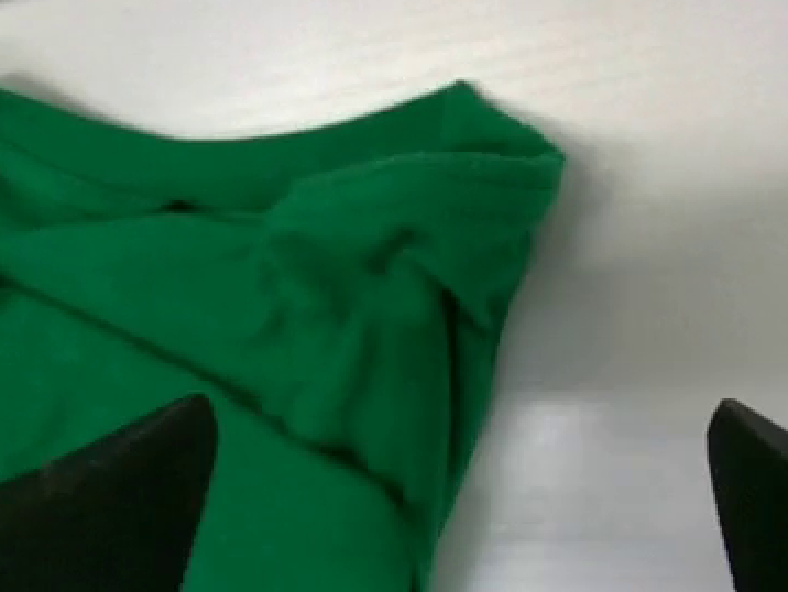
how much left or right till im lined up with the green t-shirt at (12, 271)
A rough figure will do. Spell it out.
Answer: one hundred fourteen millimetres left
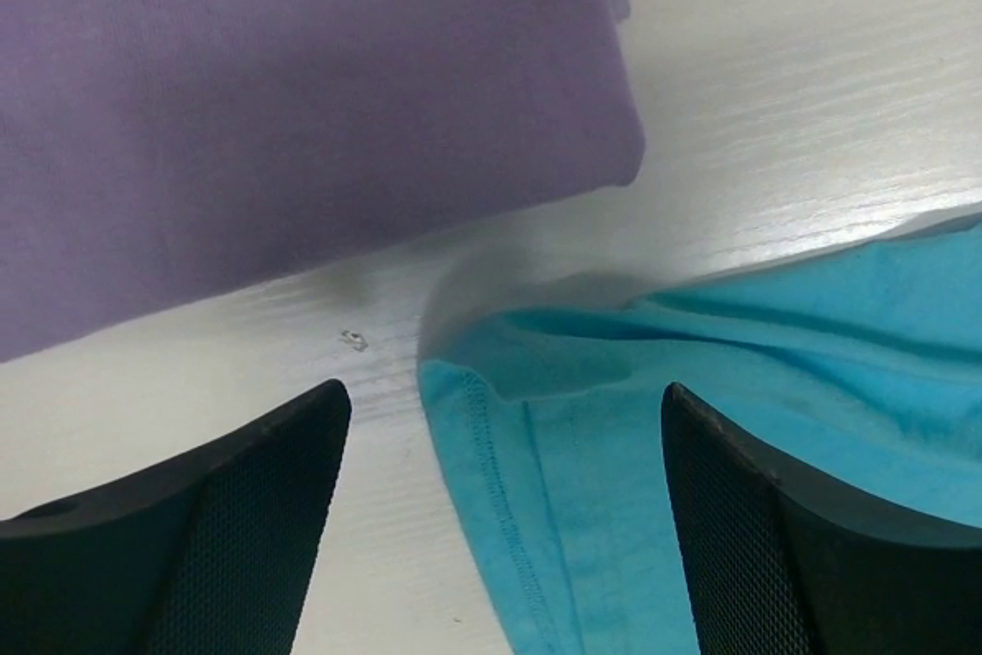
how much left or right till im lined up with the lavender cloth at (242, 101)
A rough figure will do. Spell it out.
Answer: forty-five millimetres left
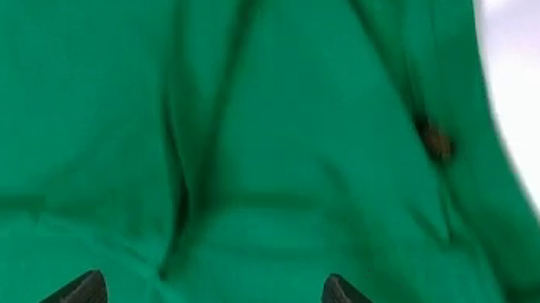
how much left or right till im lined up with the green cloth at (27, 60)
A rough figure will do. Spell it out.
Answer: ninety-seven millimetres left
